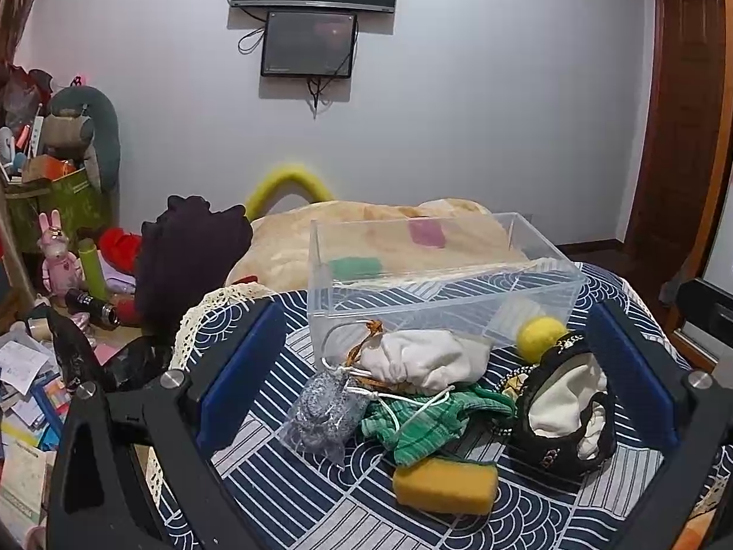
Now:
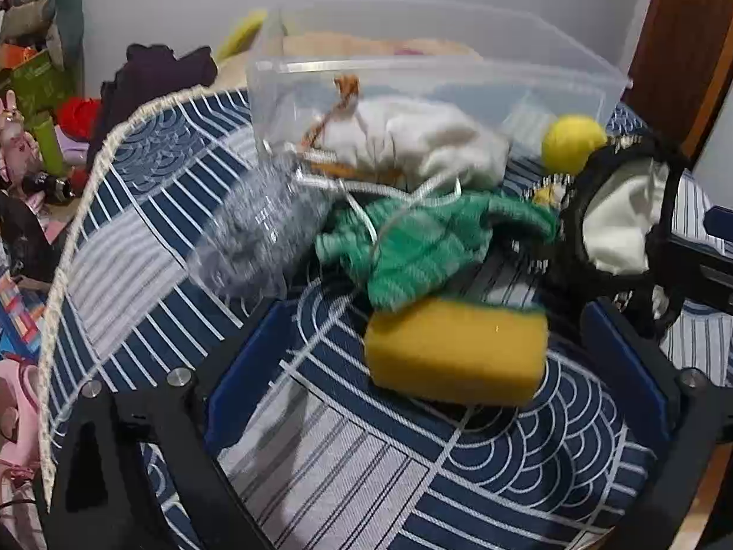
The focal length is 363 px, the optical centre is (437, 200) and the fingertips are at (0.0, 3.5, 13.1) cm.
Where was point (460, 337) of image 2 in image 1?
[447, 479]
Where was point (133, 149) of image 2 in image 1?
[211, 335]
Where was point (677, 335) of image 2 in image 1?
[614, 465]
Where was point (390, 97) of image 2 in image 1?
[404, 330]
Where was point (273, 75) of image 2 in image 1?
[325, 320]
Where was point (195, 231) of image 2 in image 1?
[275, 409]
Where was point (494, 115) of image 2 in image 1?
[484, 314]
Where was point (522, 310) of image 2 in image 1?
[484, 463]
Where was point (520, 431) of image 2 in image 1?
[490, 530]
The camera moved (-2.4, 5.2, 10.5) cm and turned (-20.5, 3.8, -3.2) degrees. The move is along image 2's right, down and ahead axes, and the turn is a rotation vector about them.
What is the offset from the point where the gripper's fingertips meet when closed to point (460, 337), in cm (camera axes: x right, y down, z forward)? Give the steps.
Match in image 1: (447, 479)
Lens distortion: too large to triangulate
Estimated depth: about 11.5 cm
Right of the camera: about 0.8 cm
Down from the camera: about 4.6 cm
Offset = (right, down, depth) - fingertips = (0.8, 4.6, 11.5) - (0.0, 3.5, 13.1) = (0.8, 1.1, -1.6) cm
Between the fingers? yes
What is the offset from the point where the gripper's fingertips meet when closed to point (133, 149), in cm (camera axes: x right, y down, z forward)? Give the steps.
Match in image 1: (211, 335)
Lens distortion: too large to triangulate
Estimated depth: about 19.3 cm
Right of the camera: about -22.1 cm
Down from the camera: about -3.7 cm
Offset = (right, down, depth) - fingertips = (-22.1, -3.7, 19.3) - (0.0, 3.5, 13.1) = (-22.1, -7.2, 6.2) cm
Between the fingers? no
